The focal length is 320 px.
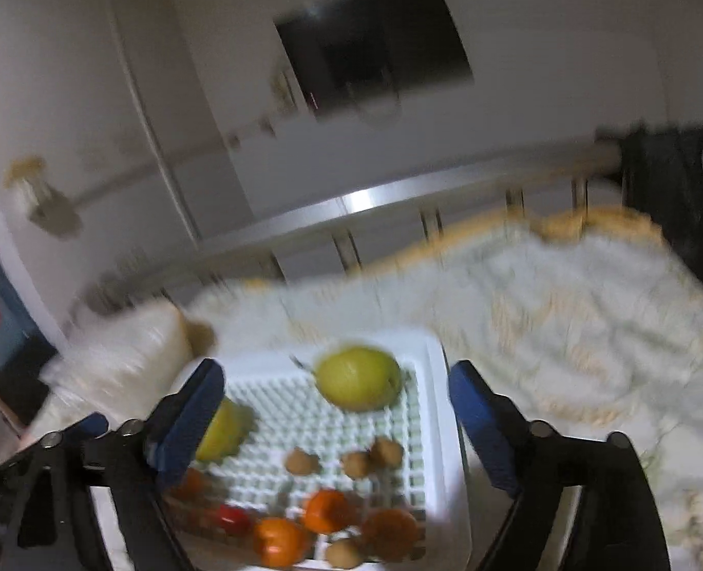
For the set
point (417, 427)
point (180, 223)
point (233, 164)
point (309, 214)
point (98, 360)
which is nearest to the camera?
point (417, 427)

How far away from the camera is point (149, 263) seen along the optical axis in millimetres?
563

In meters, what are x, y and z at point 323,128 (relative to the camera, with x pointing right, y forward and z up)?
(-0.124, 1.344, 0.736)

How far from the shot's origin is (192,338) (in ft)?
1.491

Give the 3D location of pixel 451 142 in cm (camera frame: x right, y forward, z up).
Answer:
(47.3, 131.8, 66.2)

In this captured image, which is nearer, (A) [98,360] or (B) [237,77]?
(A) [98,360]

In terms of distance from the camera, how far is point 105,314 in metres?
0.638

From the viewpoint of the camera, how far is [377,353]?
0.268 meters

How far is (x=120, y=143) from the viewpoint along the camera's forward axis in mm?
753

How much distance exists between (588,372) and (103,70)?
1402 millimetres

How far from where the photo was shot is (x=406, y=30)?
0.998 m

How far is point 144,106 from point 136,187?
14.03 inches

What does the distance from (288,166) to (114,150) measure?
871mm

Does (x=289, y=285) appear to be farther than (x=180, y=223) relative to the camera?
No

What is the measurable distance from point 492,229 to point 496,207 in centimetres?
4.2

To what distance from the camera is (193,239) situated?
3.599ft

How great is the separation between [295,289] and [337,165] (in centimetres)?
111.8

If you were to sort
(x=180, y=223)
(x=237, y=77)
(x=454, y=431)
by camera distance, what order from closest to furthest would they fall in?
(x=454, y=431) → (x=180, y=223) → (x=237, y=77)

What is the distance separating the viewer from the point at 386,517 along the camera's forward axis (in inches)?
6.35

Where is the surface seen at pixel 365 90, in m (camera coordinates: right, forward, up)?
(0.074, 1.230, 0.876)

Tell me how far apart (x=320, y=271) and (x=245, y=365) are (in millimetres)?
225

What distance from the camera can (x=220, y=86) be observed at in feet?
4.058

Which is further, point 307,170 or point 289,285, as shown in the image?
point 307,170
